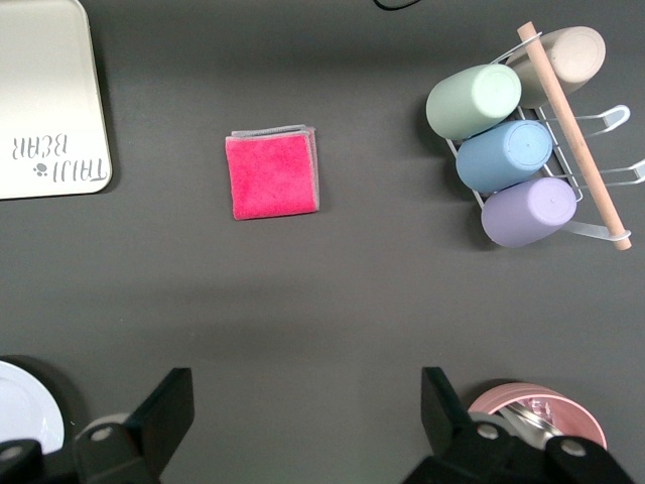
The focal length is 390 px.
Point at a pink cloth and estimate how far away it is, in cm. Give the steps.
Location: (272, 161)
Opposite edges: (269, 129), (277, 216)
Apparent span = √((277 − 269)² + (216 − 129)²) = 87 px
Physical span ≈ 12.1 cm
Depth = focal length × physical span ÷ apparent span = 390 × 12.1 ÷ 87 = 54.2 cm
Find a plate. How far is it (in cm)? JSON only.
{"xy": [30, 412], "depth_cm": 59.6}
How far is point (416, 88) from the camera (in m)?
0.531
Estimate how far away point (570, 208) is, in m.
0.412
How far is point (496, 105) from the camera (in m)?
0.400
